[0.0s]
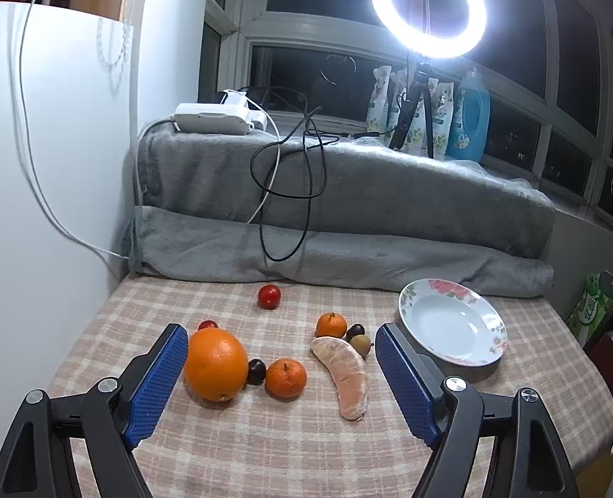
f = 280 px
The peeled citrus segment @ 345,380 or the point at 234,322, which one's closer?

The peeled citrus segment @ 345,380.

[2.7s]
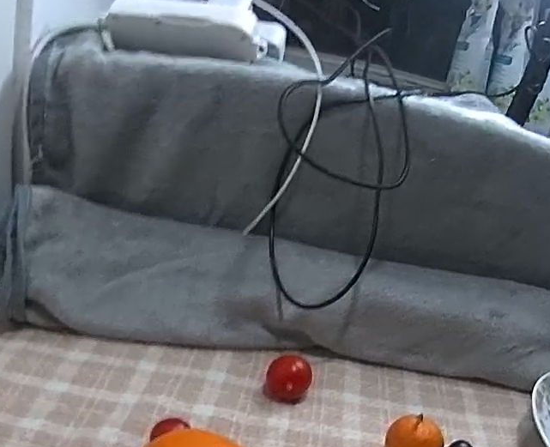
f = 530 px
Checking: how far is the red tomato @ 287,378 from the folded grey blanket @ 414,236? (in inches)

6.6 inches.

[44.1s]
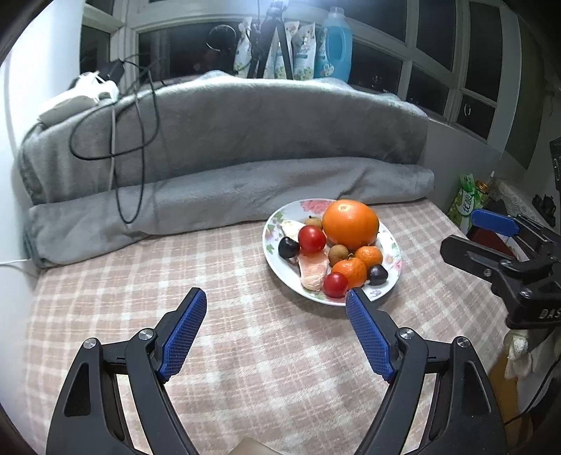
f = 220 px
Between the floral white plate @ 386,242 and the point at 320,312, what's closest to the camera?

The point at 320,312.

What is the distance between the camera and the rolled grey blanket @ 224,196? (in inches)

11.4 inches.

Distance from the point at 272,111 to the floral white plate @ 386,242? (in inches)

9.6 inches.

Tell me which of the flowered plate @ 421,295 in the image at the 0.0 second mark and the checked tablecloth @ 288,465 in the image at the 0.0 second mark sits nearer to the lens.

The checked tablecloth.

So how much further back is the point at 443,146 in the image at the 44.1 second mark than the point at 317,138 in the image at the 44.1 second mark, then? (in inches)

3.7 inches.

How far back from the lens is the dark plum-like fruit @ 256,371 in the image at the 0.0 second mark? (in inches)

10.6 inches.

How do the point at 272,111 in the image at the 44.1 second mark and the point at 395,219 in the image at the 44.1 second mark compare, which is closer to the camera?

The point at 272,111 in the image at the 44.1 second mark.

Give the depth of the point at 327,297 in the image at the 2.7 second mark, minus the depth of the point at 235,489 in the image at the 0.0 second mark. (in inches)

8.8 inches.

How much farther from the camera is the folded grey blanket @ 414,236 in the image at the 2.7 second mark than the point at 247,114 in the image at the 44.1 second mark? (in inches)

6.3 inches.

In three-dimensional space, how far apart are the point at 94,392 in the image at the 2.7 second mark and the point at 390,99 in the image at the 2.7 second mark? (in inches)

11.9 inches.

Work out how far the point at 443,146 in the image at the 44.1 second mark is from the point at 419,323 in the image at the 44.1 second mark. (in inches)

19.5 inches.

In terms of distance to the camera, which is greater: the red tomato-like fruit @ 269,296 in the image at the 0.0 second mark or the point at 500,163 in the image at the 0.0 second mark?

The point at 500,163 in the image at the 0.0 second mark.

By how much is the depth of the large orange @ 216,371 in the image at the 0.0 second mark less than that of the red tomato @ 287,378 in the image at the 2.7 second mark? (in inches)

4.5 inches.

